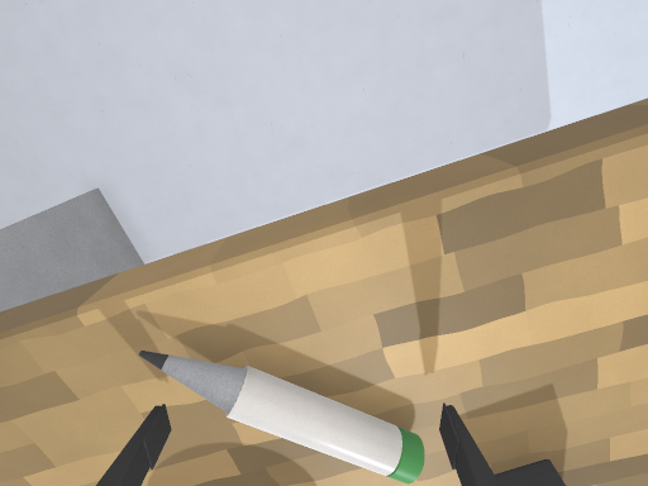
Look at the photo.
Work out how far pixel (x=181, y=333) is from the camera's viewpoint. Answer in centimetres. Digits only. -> 13.1
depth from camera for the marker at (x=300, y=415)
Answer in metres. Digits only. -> 0.126
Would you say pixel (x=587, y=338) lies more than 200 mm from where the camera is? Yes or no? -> no
